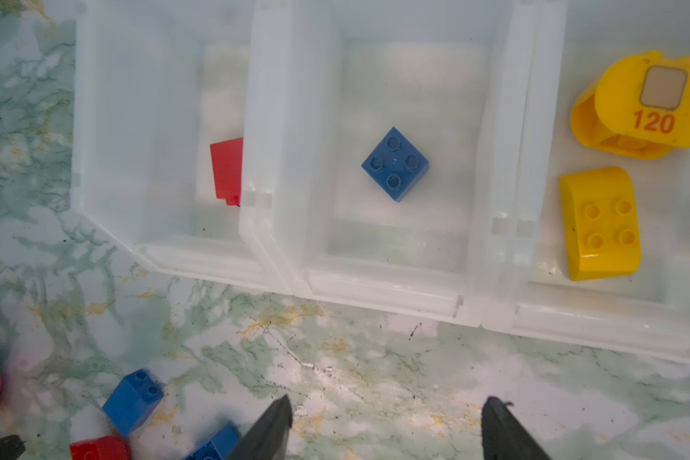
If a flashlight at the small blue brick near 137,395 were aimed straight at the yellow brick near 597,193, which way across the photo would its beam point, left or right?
right

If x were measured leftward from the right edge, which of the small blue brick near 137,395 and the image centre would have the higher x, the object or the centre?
the object

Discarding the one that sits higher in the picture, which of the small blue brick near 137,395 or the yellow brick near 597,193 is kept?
the small blue brick

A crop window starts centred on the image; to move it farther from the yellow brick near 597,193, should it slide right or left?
left

